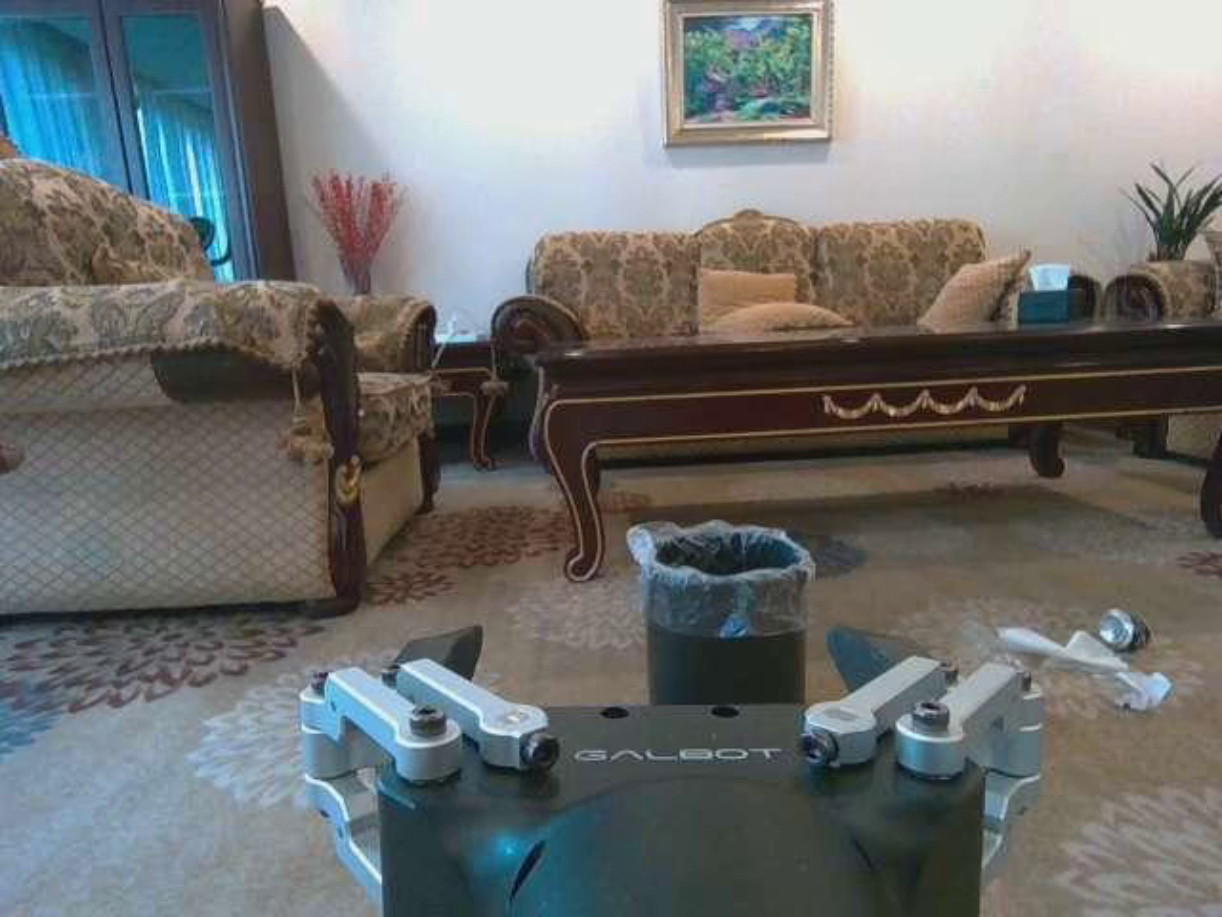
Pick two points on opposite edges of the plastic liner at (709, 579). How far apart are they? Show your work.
True span ≈ 21.3 cm
Opposite edges: (642, 579), (810, 579)
Apparent span = 810 − 642 = 168 px
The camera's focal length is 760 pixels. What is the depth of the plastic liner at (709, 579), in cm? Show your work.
Distance = focal length × true span / apparent span = 760 × 21.3 / 168 = 96.4 cm
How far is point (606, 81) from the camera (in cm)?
351.5
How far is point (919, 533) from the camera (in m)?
1.931
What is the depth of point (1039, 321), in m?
1.986
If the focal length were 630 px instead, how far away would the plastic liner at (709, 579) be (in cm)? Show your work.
Distance = focal length × true span / apparent span = 630 × 21.3 / 168 = 79.9 cm
